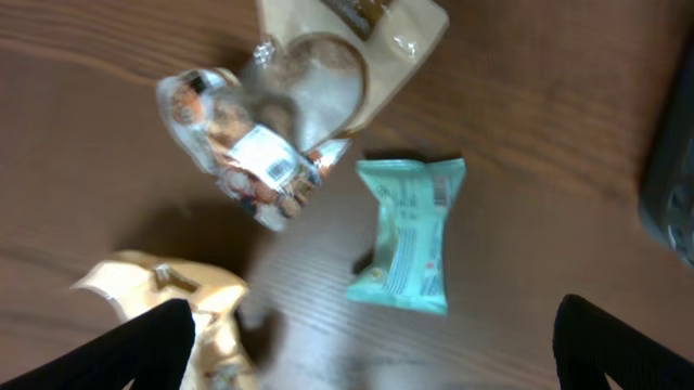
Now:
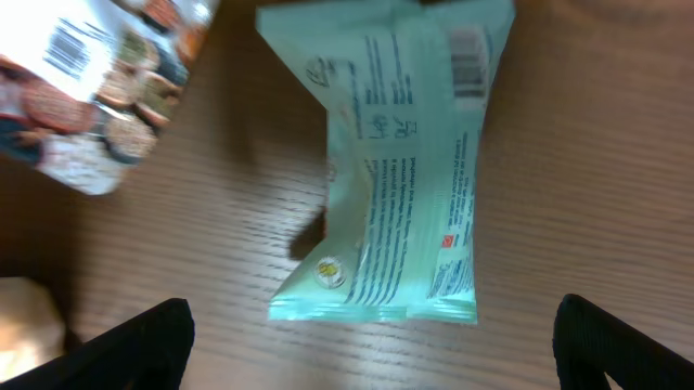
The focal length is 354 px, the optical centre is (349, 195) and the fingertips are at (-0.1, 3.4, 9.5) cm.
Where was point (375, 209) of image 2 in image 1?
[398, 248]
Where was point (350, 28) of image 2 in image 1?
[394, 173]
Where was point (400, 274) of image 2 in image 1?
[406, 278]
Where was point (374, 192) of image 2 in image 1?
[398, 241]
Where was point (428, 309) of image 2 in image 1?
[421, 305]
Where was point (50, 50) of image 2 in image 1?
[271, 169]
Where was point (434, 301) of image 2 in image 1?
[423, 300]
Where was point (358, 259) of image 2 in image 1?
[389, 269]
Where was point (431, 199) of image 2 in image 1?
[422, 246]
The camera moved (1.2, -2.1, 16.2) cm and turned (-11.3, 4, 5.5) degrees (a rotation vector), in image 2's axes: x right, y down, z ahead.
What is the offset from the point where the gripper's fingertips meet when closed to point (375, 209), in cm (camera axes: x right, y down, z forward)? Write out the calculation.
Match in image 1: (398, 248)
Lens distortion: small
With the camera's turn undone = (398, 248) rotated by (11.3, -4, -5.5) degrees = (374, 174)
Parallax in y = 174 - 209 = -35 px
Pixels from centre = 174 - 195 = -21 px
Depth = (focal length * move down - pixels from centre * move ahead) / parallax = (354 * (-2.1) - (-21) * 16.2) / (-35) = (-743.4 - (-340.2)) / (-35) = -403.2 / (-35) = 11.5 cm
Right of the camera = (x - centre x) * depth / focal length = (375 - 349) * 11.5 / 354 = 0.8 cm
Down from the camera = (y - centre y) * depth / focal length = (209 - 195) * 11.5 / 354 = 0.5 cm
From the fingertips = (right, down, depth) - fingertips = (0.8, 0.5, 11.5) - (-0.1, 3.4, 9.5) = (0.9, -2.9, 2.0) cm
Between the fingers? no
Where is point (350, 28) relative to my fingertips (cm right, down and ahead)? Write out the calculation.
Match in image 1: (394, 173)
Lens distortion: small
With the camera's turn undone = (394, 173) rotated by (11.3, -4, -5.5) degrees = (364, 98)
Parallax in y = 98 - 28 = 70 px
Pixels from centre = 98 - 195 = -97 px
Depth = (focal length * move down - pixels from centre * move ahead) / parallax = (354 * (-2.1) - (-97) * 16.2) / 70 = (-743.4 - (-1571.4)) / 70 = 828 / 70 = 11.8 cm
Right of the camera = (x - centre x) * depth / focal length = (350 - 349) * 11.8 / 354 = 0.0 cm
Down from the camera = (y - centre y) * depth / focal length = (28 - 195) * 11.8 / 354 = -5.6 cm
From the fingertips = (right, down, depth) - fingertips = (0.0, -5.6, 11.8) - (-0.1, 3.4, 9.5) = (0.1, -9.0, 2.3) cm
Between the fingers? no
